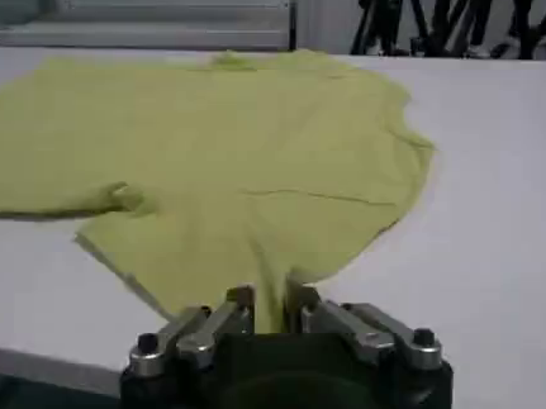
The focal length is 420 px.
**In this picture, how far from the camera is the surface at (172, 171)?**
0.351 m

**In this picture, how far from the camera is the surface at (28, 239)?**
0.278 m

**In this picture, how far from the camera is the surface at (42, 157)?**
0.381 m

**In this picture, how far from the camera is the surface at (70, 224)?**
0.292 m

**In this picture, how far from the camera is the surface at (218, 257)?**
0.255 m

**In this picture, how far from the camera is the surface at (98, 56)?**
0.682 m

